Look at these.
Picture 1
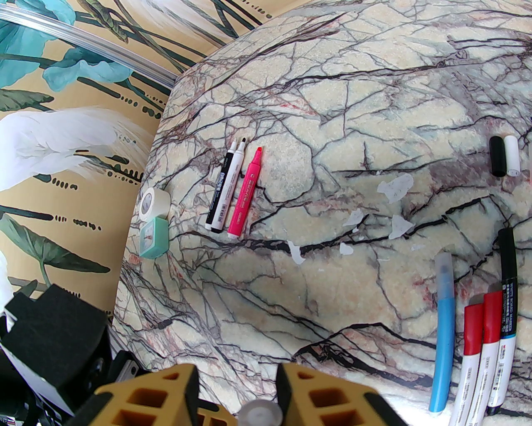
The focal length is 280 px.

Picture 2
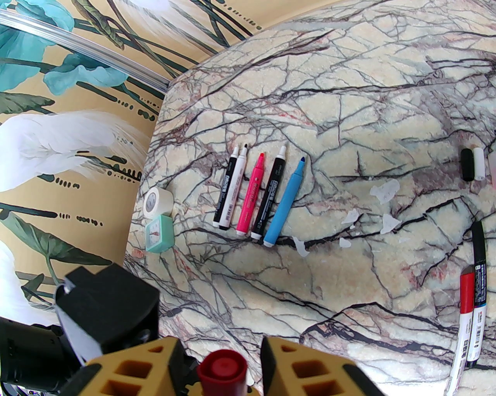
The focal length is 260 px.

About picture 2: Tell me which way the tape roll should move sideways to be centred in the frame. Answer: right
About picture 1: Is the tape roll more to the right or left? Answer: left
